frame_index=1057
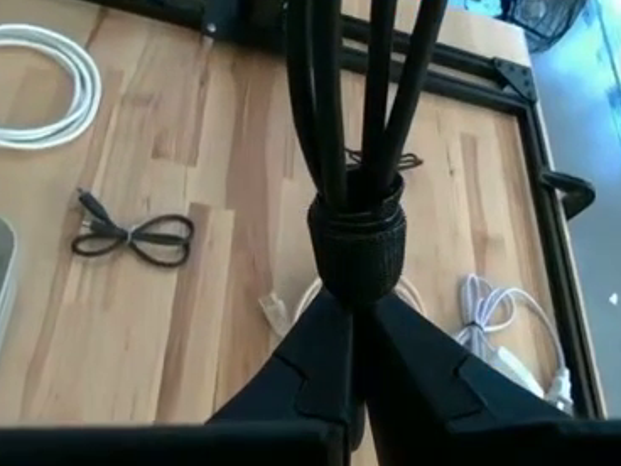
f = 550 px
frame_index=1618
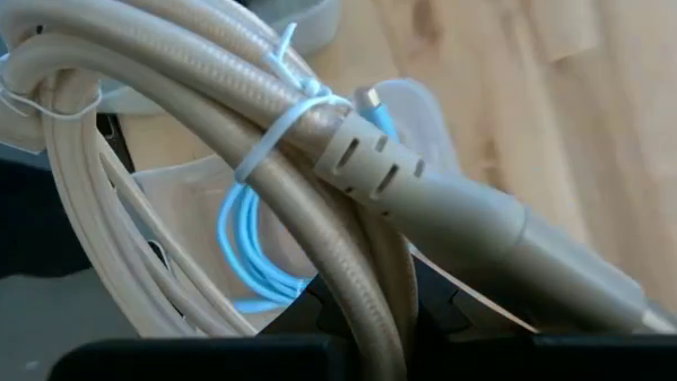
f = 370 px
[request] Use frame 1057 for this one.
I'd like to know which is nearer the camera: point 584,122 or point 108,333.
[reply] point 108,333
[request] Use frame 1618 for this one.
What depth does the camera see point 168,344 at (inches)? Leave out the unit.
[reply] 1.4
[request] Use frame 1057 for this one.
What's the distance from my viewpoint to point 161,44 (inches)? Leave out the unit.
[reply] 23.5
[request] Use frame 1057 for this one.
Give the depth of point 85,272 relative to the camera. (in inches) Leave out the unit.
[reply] 18.3
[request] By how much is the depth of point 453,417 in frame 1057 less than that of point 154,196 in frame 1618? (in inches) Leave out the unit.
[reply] 9.1
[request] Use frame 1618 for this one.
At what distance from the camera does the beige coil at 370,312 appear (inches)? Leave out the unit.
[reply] 2.6
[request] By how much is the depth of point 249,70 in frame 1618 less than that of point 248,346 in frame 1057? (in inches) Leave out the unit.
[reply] 16.7
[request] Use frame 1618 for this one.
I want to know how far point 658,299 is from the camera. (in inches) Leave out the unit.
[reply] 10.6
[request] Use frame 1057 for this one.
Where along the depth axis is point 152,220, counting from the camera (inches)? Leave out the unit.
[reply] 19.7
